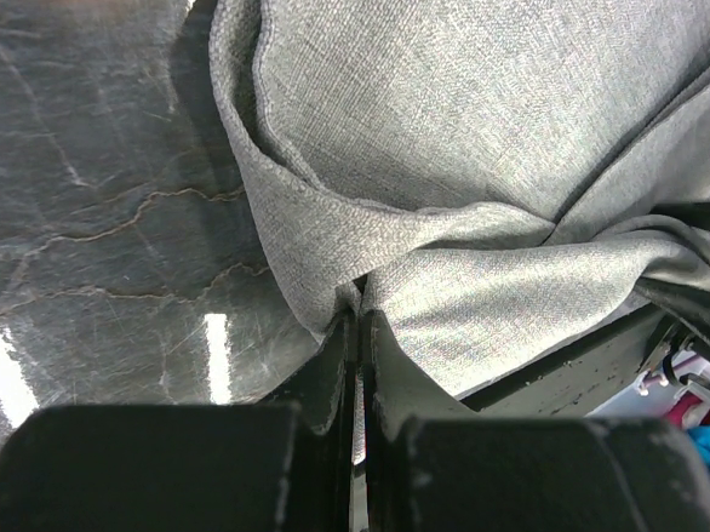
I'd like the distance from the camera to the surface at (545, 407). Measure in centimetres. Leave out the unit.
35.0
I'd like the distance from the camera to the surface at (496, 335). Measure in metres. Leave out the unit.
0.173
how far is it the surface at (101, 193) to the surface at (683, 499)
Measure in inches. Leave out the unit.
3.8
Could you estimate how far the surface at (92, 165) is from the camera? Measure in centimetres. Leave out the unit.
8.8
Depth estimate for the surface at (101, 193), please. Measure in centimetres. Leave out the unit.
9.2
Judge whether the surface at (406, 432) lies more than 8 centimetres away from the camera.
No.
